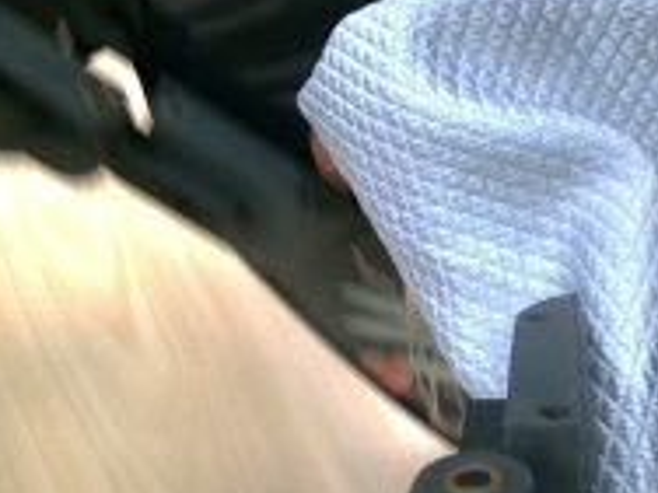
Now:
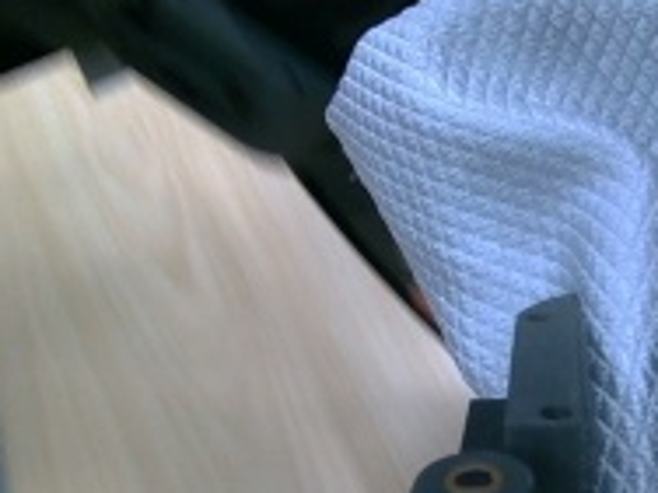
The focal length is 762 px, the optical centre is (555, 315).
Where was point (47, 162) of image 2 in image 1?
out of view
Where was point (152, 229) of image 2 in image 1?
[96, 285]
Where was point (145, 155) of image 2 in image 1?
[88, 205]
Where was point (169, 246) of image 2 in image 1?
[114, 304]
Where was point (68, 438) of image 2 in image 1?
out of view
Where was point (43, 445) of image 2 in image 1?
out of view
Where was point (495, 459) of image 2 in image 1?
on the gripper
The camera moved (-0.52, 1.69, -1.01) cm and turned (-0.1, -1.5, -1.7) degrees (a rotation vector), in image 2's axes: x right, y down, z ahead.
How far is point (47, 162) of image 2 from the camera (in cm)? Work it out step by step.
Same point in image 1: out of view, so can't triangulate
Estimated depth ≈ 31.8 cm
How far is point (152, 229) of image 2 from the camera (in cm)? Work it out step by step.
Same point in image 1: (96, 285)
Lens distortion: small
Without the rotation = (96, 285) rotated by (0.1, 1.5, 1.7) degrees = (124, 271)
Parallax in y = 271 - 229 = 42 px
Pixels from centre = 271 - 315 = -44 px
Depth = (focal length * move down - pixels from centre * move ahead) / parallax = (762 * 1.69 - (-44) * (-1.01)) / 42 = (1287.78 - 44.44) / 42 = 1243.34 / 42 = 29.6 cm
